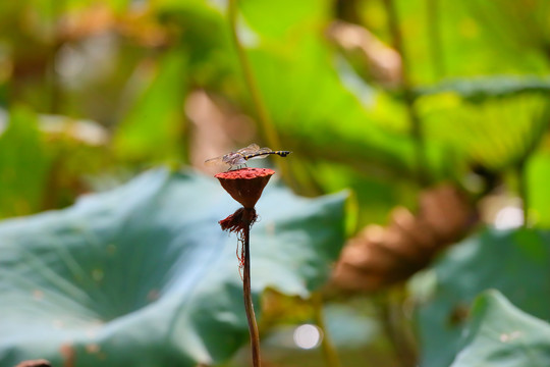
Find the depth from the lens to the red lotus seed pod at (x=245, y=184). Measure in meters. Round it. 0.76 m from the camera.
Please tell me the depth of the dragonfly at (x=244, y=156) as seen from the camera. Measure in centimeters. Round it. The dragonfly at (x=244, y=156) sits about 81 cm away.
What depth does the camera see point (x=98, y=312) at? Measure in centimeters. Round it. Somewhere near 112 cm.
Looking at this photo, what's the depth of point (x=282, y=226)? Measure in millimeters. Looks like 1189 mm.
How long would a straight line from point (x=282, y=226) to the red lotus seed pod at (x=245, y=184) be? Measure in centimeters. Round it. That's roughly 43 cm.
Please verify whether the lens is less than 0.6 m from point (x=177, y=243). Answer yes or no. no
